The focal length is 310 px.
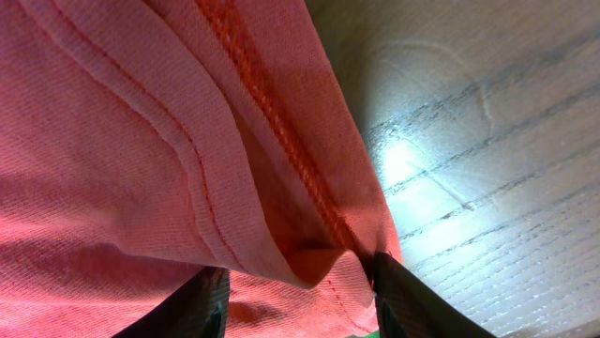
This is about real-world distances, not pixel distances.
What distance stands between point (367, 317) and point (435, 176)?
56 millimetres

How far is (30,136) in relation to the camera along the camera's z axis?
0.061m

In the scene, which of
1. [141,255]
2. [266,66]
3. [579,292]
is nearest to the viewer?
[266,66]

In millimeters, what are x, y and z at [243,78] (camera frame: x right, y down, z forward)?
(-11, -18, 61)

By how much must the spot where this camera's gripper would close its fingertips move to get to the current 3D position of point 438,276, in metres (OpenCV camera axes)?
(0.049, 0.002, 0.009)

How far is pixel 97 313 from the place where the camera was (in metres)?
0.094

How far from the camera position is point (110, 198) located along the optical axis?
0.071 meters

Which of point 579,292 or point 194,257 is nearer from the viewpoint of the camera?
point 194,257

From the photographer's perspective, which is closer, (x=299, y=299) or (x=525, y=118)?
(x=525, y=118)

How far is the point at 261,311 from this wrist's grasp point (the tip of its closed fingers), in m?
0.018

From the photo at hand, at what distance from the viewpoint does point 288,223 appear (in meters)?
0.082

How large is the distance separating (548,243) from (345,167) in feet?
0.253

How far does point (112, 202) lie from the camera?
0.072m

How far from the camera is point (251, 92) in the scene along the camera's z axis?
0.207 ft

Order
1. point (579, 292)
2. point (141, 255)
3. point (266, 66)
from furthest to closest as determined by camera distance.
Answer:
point (579, 292) > point (141, 255) > point (266, 66)

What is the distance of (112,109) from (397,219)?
0.249 ft

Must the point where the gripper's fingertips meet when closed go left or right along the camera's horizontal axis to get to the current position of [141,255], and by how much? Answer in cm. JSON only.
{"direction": "left", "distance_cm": 4.2}

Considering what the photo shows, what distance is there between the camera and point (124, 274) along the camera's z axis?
8.4 centimetres

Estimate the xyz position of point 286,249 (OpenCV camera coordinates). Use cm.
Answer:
(-0.3, 2.3, 8.6)

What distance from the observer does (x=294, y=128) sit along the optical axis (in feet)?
0.225

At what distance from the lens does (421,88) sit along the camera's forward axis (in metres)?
0.065

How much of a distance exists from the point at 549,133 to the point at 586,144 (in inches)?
0.46

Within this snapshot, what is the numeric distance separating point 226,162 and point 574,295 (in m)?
0.140

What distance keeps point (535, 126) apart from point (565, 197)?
3.0 cm

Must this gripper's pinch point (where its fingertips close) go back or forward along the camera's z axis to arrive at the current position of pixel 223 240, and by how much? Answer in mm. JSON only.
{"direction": "back", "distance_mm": 22}

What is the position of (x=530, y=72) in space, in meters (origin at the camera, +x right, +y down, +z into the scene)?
(0.050, -0.020, 0.064)

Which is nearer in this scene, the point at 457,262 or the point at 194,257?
the point at 194,257
